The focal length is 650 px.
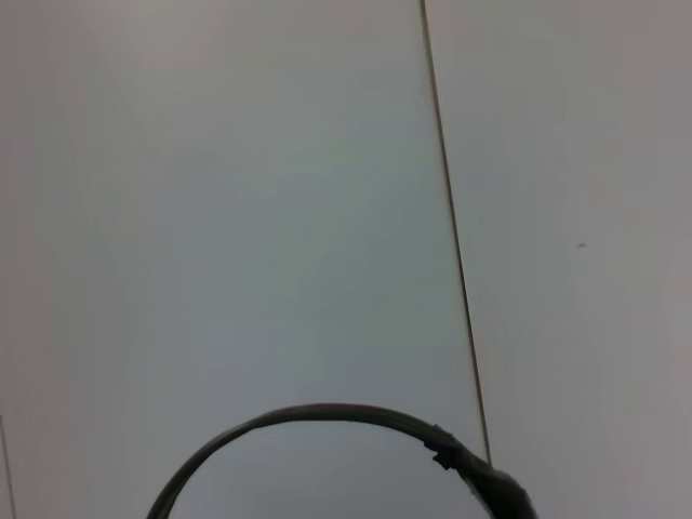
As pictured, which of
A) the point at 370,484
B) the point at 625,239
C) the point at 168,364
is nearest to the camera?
the point at 625,239

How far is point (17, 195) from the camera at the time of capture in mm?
541

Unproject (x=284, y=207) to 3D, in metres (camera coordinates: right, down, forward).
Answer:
(-0.049, -0.039, 0.467)

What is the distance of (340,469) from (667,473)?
20.8 cm

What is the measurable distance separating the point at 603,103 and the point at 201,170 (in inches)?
11.00

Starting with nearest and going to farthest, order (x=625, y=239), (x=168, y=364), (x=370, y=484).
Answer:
(x=625, y=239) → (x=370, y=484) → (x=168, y=364)

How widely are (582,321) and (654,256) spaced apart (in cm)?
5.6

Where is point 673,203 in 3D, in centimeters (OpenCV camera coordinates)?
(18.7, -3.4, 38.6)

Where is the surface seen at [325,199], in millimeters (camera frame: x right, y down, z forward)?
(-19, -43, 457)

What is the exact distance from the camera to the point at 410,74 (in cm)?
43.5

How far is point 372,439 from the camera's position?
452mm

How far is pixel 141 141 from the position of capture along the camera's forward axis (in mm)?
502

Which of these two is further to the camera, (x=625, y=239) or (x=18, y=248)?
(x=18, y=248)

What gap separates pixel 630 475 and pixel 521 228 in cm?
16.2

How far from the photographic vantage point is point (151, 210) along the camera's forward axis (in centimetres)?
50.1

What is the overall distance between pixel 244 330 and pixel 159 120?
6.74 inches

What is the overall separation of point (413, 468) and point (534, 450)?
0.267 ft

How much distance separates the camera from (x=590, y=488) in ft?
1.333

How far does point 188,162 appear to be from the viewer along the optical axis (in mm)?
490

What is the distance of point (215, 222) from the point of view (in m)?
0.485

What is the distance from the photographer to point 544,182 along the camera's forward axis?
40.9 cm

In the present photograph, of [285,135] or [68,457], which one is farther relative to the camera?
[68,457]

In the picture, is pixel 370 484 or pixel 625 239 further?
pixel 370 484
